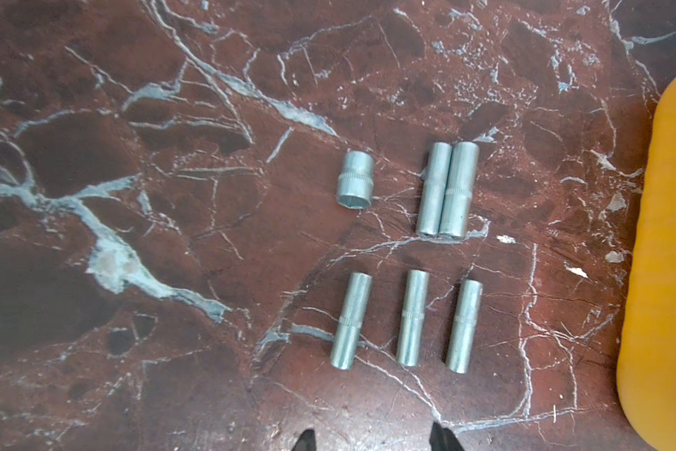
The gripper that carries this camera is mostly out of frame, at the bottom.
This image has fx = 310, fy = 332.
Prompt: How much up or down, in gripper terms, separates the jaws' aim from the long socket at (359, 283) in cm?
Response: up: 0.9 cm

Prompt: Report the distance the long socket at (359, 283) lies ahead of the fingertips along the gripper's heading. Give it in cm.
Response: ~7.4 cm

